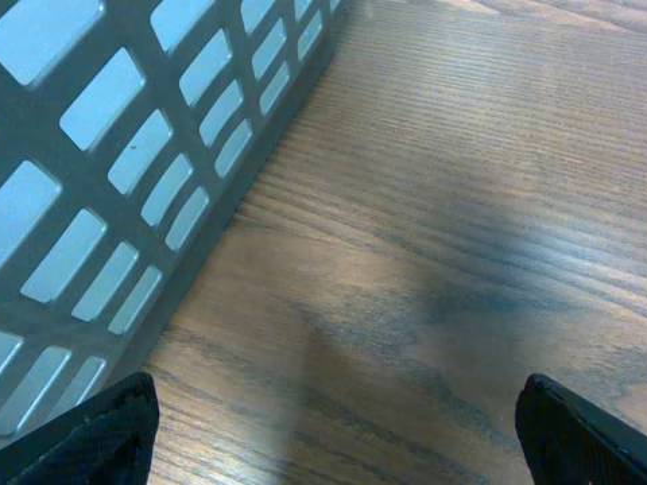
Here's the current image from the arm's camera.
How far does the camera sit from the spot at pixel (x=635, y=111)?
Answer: Approximately 22.5 centimeters.
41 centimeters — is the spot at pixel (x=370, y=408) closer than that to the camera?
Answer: Yes.
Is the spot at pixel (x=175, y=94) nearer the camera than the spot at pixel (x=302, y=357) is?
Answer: Yes.
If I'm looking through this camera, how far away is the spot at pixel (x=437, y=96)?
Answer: Approximately 24.3 centimeters.
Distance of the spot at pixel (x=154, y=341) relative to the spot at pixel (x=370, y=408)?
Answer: Approximately 10.0 centimeters.
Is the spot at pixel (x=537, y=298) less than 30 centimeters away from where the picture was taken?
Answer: Yes.
